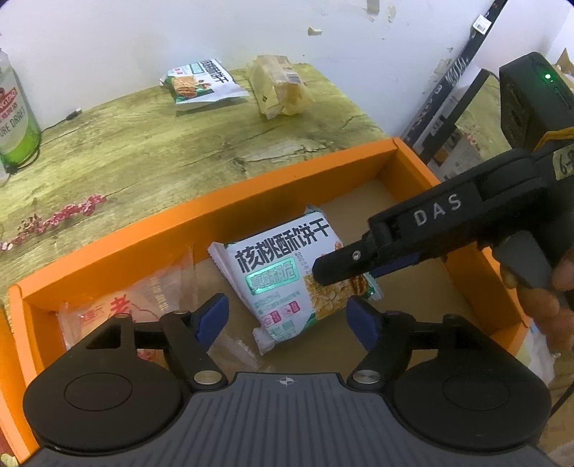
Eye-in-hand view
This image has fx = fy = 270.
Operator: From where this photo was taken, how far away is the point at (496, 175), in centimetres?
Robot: 7.7 cm
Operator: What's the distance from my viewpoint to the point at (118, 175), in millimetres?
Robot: 238 mm
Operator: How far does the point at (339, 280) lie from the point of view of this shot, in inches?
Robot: 6.1 in
